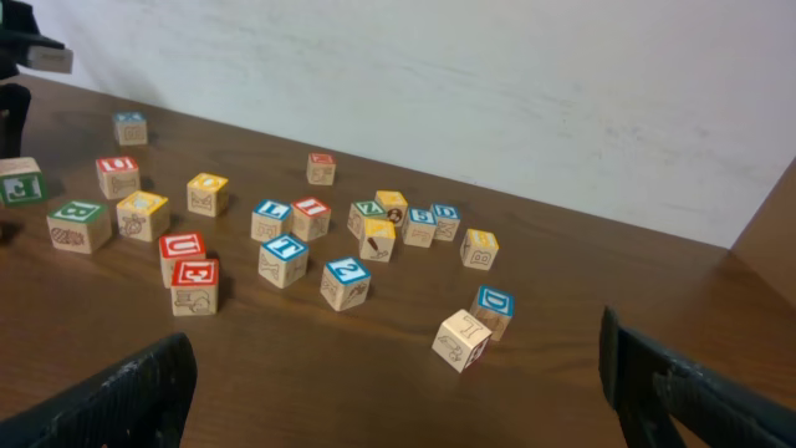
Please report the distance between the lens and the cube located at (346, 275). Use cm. About 33.3 centimetres.
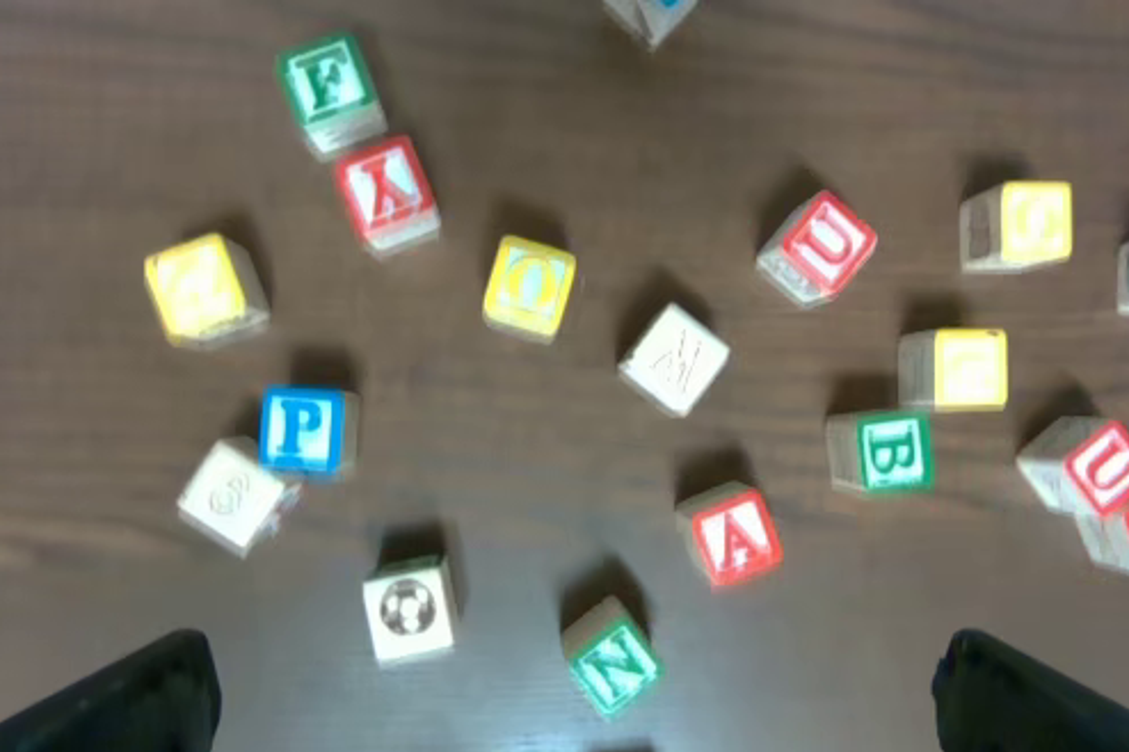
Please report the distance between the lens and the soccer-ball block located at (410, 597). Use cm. About 28.0 centimetres.
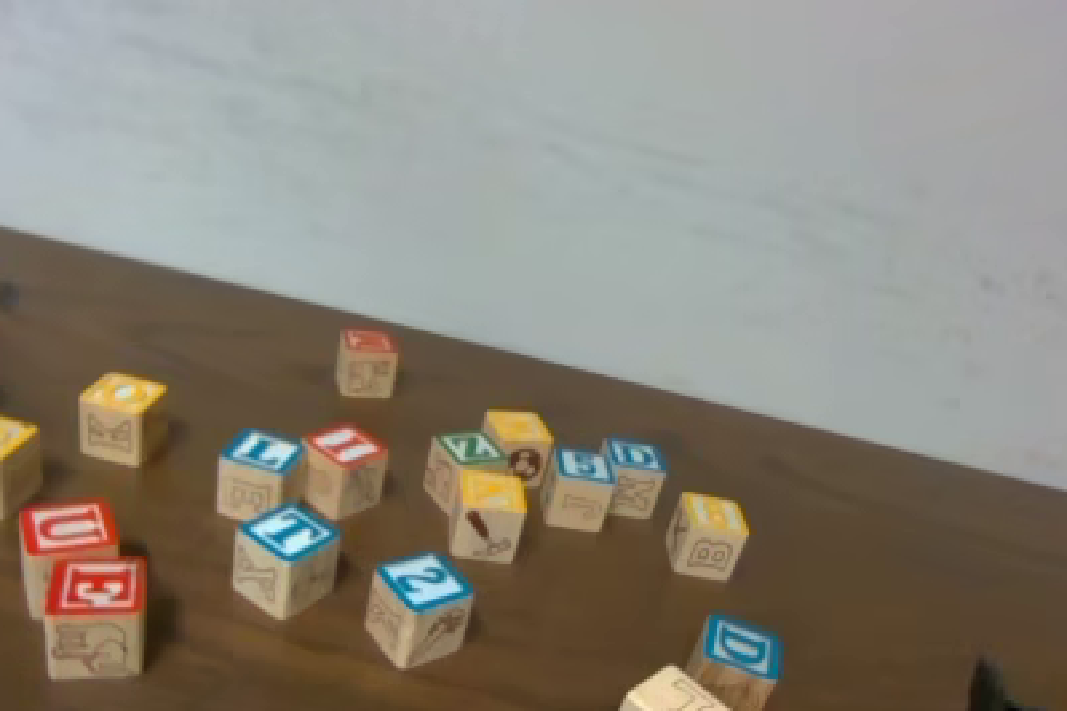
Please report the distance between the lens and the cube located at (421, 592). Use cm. About 33.3 centimetres.
